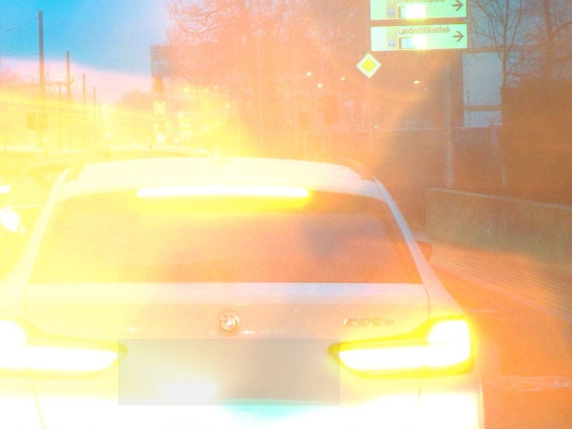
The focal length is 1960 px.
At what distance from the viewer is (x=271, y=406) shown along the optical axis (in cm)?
616

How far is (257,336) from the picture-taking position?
614 cm

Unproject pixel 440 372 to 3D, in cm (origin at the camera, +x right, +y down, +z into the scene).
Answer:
(48, 49, 620)

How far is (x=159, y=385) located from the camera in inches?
235

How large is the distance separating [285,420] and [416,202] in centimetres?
79

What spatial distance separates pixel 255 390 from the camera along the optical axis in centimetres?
615

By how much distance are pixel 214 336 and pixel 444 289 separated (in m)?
0.74

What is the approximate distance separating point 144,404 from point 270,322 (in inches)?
18.6

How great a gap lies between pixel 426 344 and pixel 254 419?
0.59 meters

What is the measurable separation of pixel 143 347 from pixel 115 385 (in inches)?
5.8

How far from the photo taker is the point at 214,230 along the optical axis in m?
6.18

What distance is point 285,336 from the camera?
20.2 ft

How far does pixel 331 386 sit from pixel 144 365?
59cm

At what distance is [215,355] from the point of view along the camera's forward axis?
20.2ft

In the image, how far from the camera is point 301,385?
6151mm

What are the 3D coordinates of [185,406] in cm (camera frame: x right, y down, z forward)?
(-31, 60, 615)

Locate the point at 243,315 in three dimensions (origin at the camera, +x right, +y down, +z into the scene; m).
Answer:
(-0.13, 0.31, 6.12)

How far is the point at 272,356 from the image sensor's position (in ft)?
20.1
